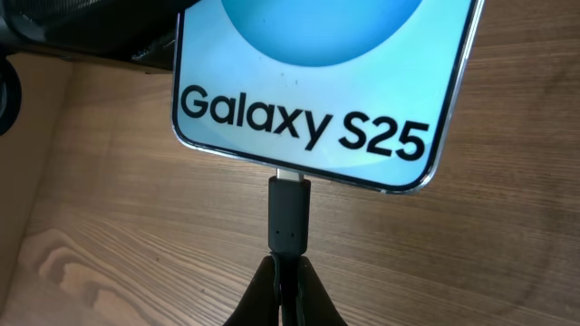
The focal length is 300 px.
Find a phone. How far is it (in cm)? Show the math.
Pixel: (317, 81)
Edge pixels: (173, 96), (457, 96)
Apparent size = 457 - 173 = 284 px
Actual size ~ 7.1 cm
Distance from the camera = focal length * actual size / apparent size = 300 * 7.1 / 284 = 7.5 cm
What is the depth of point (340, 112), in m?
0.070
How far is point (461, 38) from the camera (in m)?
0.062
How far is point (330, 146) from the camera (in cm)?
7.1
